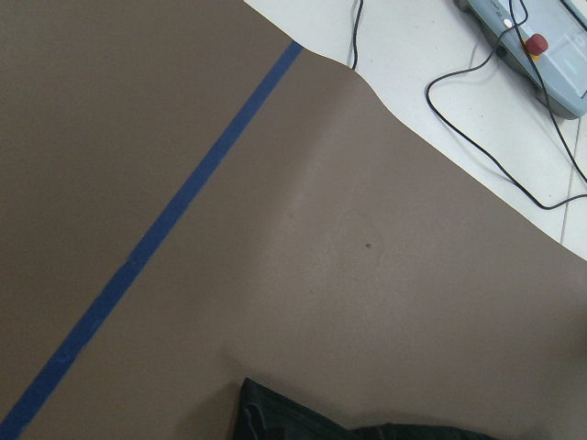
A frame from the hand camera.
Find the distance between point 491,265 and the camera. Round it.
13 inches.

What's the z-distance of point 60,31 from the camera? Round it.
10 inches.

Point 336,277 vs point 426,80, which is nearer the lens?
Point 336,277.

Give me the direct distance from point 267,68 to point 60,31. Round it.
5 inches.

Which sits in front relative to the camera, point 500,266 or point 432,405?
Point 432,405.

